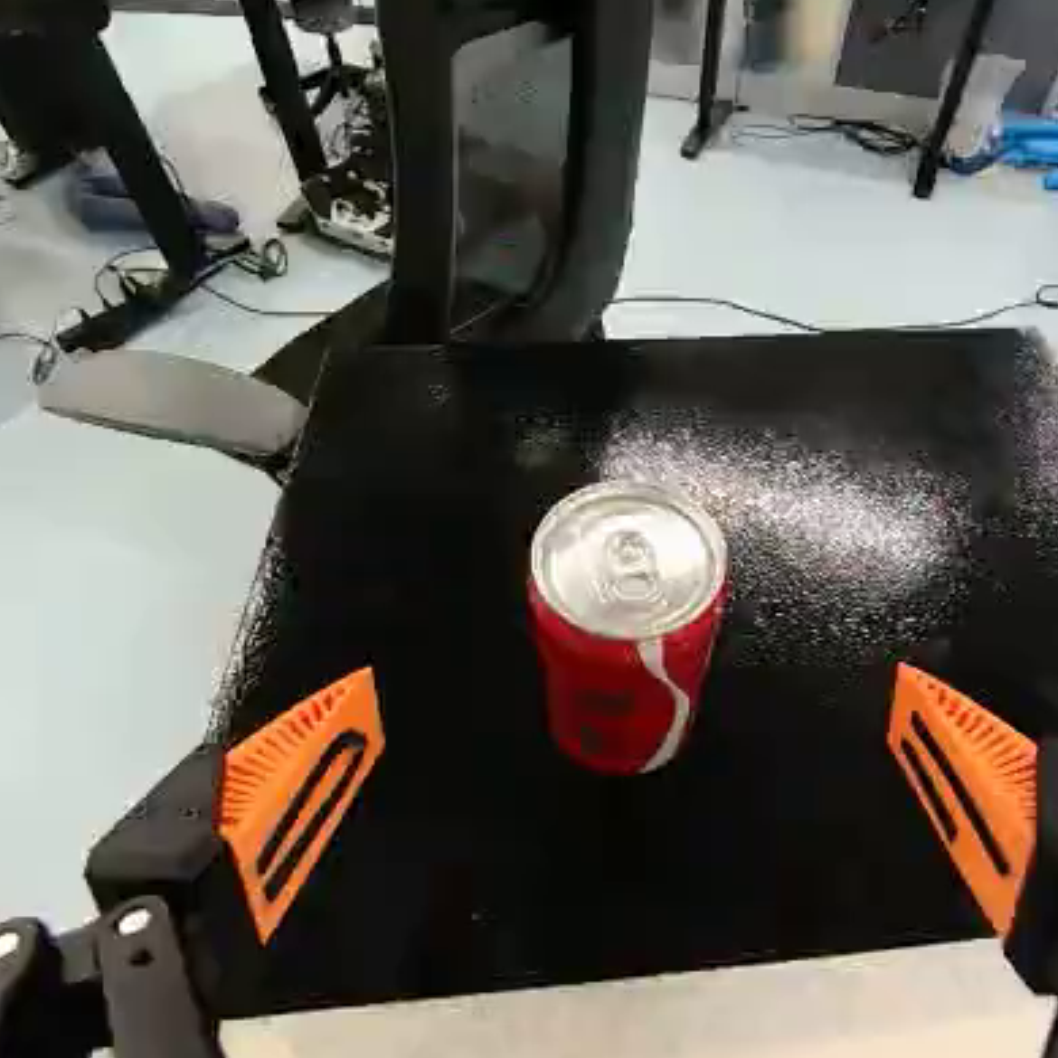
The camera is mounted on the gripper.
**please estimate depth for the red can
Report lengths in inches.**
7.3

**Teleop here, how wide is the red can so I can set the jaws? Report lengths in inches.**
2.0

